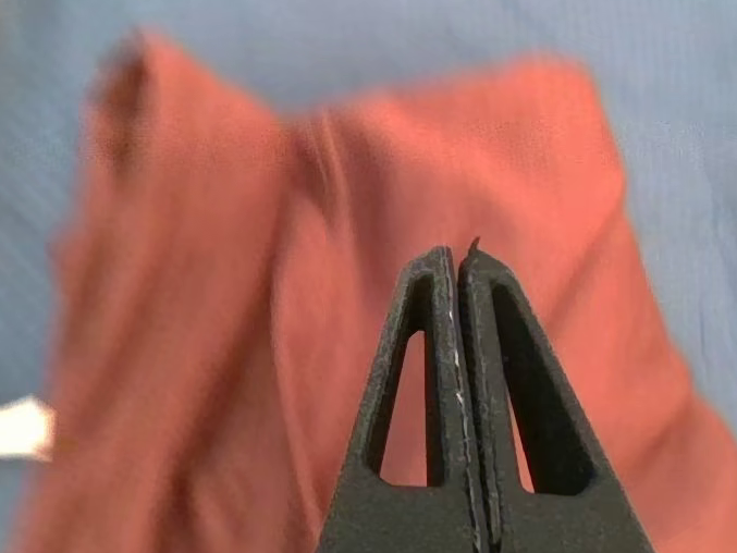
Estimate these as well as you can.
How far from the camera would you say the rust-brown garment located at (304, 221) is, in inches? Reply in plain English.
Looking through the camera, the rust-brown garment located at (304, 221) is about 9 inches away.
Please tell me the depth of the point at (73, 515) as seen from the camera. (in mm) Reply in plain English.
The distance between the lens and the point at (73, 515) is 185 millimeters.
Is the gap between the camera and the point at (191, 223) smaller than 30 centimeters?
Yep.
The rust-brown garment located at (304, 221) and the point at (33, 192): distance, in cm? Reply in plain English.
Measured in 3D, the distance from the rust-brown garment located at (304, 221) to the point at (33, 192) is 11 centimeters.
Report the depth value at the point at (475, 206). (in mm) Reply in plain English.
The point at (475, 206) lies at roughly 220 millimeters from the camera.
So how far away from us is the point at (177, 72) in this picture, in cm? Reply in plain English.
The point at (177, 72) has a depth from the camera of 21 centimeters.
